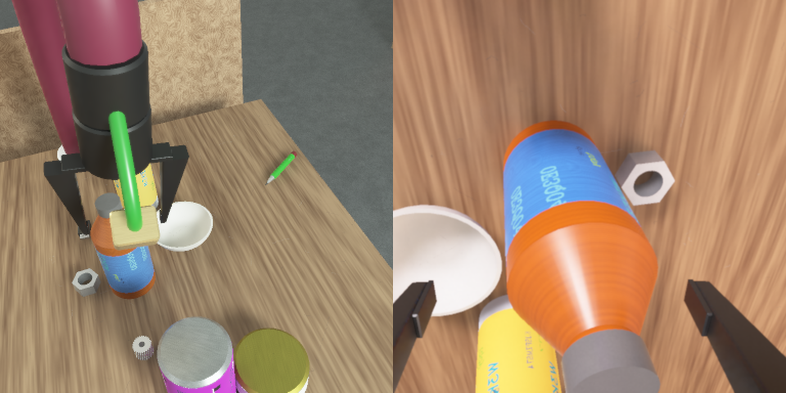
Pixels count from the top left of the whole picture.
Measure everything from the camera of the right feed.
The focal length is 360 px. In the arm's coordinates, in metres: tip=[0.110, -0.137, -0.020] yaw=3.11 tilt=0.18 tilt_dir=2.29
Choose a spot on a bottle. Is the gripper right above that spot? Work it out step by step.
Bottle: pixel (578, 259)
Where the gripper would land: (555, 260)
Error right in the picture ≈ 0.008 m
Error up in the picture ≈ 0.001 m
Picture right, in the arm's axes = (cos(yaw), sin(yaw)) = (cos(3.11), sin(3.11)) = (-1.000, 0.032)
Picture up, in the arm's axes = (-sin(yaw), cos(yaw)) = (-0.032, -1.000)
Move = error right × picture right + error up × picture up = 0.008 × (-1.000, 0.032) + 0.001 × (-0.032, -1.000) = (-0.008, -0.001) m
Target = tip + move = (0.110, -0.137) + (-0.008, -0.001) = (0.102, -0.138) m
Length of the move = √((-0.008)² + (-0.001)²) = 0.008 m
Lined up (within 0.02 m)? 0.008 < 0.02, so yes
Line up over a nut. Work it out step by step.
Nut: pixel (651, 186)
Where the gripper would land: (555, 260)
Error right in the picture ≈ 0.084 m
Error up in the picture ≈ -0.039 m, after correcting for the viewing angle (in raw pixels, the point is above the landing spot)
Picture right, in the arm's axes = (cos(yaw), sin(yaw)) = (cos(3.11), sin(3.11)) = (-1.000, 0.032)
Picture up, in the arm's axes = (-sin(yaw), cos(yaw)) = (-0.032, -1.000)
Move = error right × picture right + error up × picture up = 0.084 × (-1.000, 0.032) + (-0.039) × (-0.032, -1.000) = (-0.083, 0.042) m
Target = tip + move = (0.110, -0.137) + (-0.083, 0.042) = (0.027, -0.095) m
Length of the move = √((-0.083)² + 0.042²) = 0.093 m
Lined up to begin with (within 0.02 m)? 0.093 ≥ 0.02, so no
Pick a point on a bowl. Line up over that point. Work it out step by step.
Bowl: pixel (426, 257)
Where the gripper would land: (555, 260)
Error right in the picture ≈ -0.079 m
Error up in the picture ≈ -0.092 m
Picture right, in the arm's axes = (cos(yaw), sin(yaw)) = (cos(3.11), sin(3.11)) = (-1.000, 0.032)
Picture up, in the arm's axes = (-sin(yaw), cos(yaw)) = (-0.032, -1.000)
Move = error right × picture right + error up × picture up = -0.079 × (-1.000, 0.032) + (-0.092) × (-0.032, -1.000) = (0.082, 0.089) m
Target = tip + move = (0.110, -0.137) + (0.082, 0.089) = (0.192, -0.048) m
Length of the move = √(0.082² + 0.089²) = 0.121 m
Lined up to begin with (within 0.02 m)? 0.121 ≥ 0.02, so no
